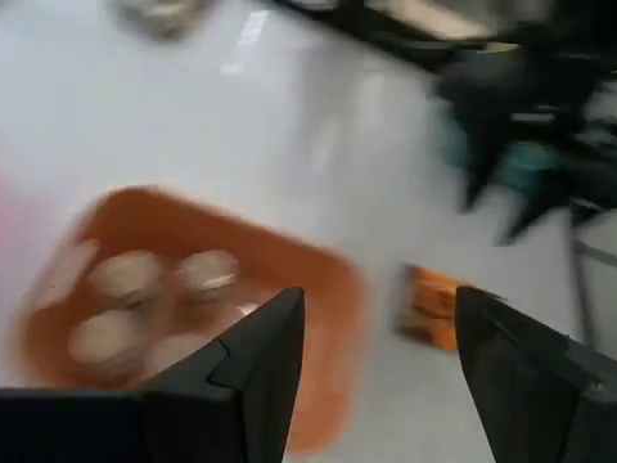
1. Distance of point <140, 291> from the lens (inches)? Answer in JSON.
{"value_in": 11.3}
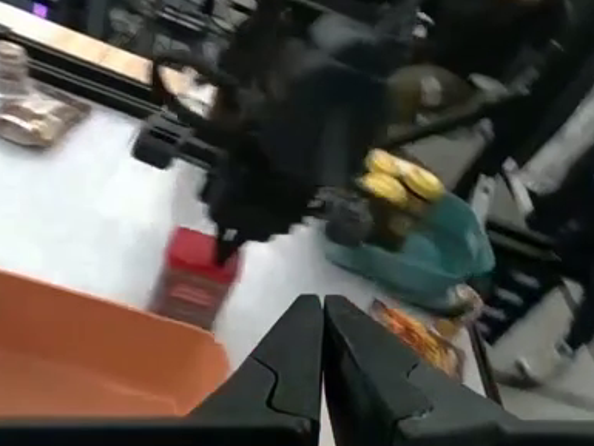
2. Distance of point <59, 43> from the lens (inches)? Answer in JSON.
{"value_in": 29.0}
